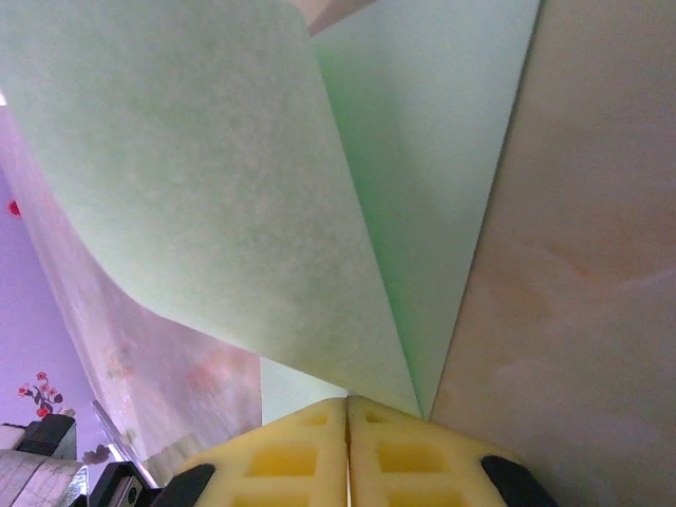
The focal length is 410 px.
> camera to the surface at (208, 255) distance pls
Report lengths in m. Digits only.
0.083
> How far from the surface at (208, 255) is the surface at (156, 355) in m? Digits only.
0.166
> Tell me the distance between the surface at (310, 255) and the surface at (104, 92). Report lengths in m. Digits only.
0.046
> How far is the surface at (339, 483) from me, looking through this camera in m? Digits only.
0.059
